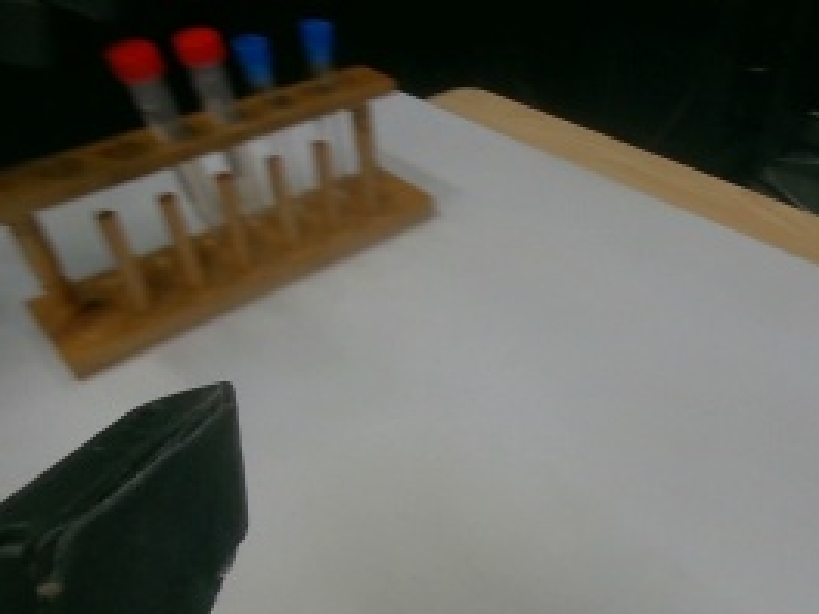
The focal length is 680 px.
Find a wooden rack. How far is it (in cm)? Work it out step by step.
Location: (107, 314)
Edges: (35, 275), (377, 162)
Span in the image = √((377 − 35)² + (275 − 162)²) = 360 px
Physical span ≈ 20.2 cm
Distance = focal length × physical span ÷ span in the image = 680 × 20.2 ÷ 360 = 38.2 cm
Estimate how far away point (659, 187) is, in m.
0.537
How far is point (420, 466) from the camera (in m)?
0.304
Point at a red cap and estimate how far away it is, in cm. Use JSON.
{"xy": [200, 41], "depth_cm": 33.9}
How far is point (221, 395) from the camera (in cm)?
8.3
